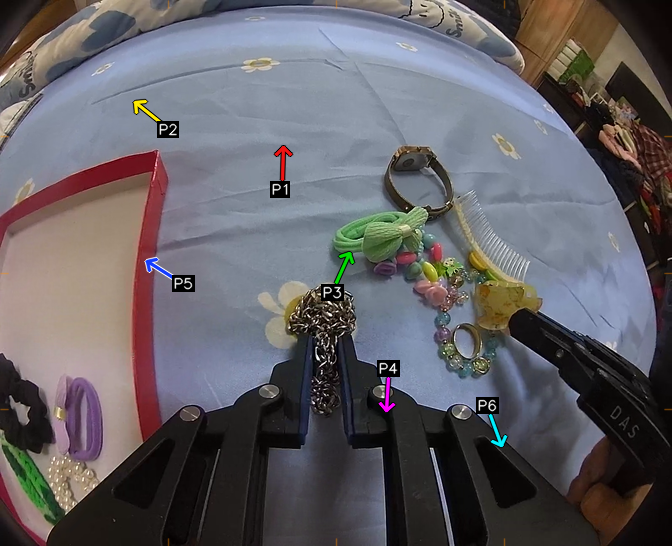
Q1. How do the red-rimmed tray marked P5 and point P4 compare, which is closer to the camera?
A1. point P4

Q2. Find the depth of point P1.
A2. ~172 mm

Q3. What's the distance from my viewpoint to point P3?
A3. ~146 mm

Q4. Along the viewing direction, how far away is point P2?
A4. ~178 mm

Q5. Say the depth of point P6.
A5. ~47 mm

